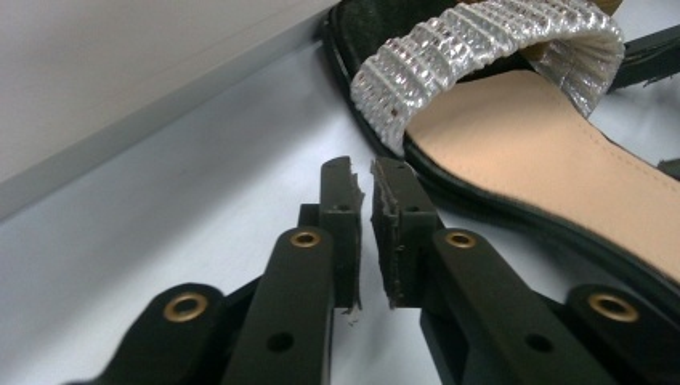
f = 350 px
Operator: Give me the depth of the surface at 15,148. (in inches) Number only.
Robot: 4.0
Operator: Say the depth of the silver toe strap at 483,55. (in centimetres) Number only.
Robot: 10.8
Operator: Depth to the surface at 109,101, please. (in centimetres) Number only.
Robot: 11.4
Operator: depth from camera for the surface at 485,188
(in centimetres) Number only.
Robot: 11.6
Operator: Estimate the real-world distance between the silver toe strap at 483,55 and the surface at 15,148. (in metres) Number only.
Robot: 0.143
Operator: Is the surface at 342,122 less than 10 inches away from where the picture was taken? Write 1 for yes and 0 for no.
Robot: 1
